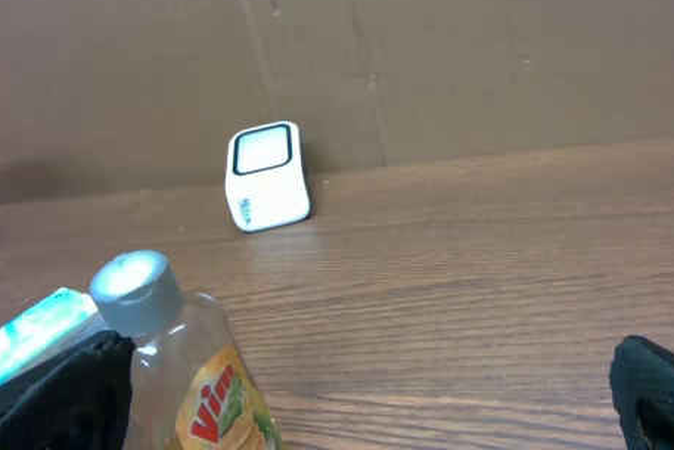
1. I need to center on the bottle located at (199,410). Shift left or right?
left
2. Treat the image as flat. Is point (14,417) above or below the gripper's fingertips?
below
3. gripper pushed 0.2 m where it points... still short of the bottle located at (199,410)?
no
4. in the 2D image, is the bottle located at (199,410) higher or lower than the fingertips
lower
